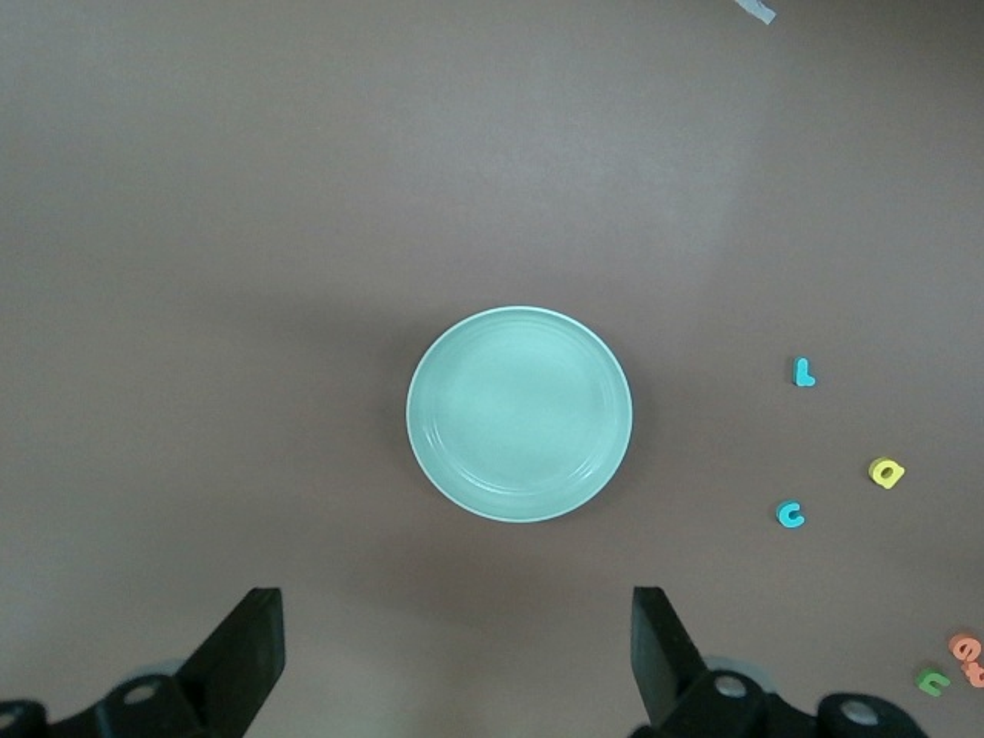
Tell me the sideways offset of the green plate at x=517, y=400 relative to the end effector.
right 1 in
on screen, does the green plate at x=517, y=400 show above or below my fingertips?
above
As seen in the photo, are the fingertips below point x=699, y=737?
no
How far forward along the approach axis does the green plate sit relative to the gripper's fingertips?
15 in
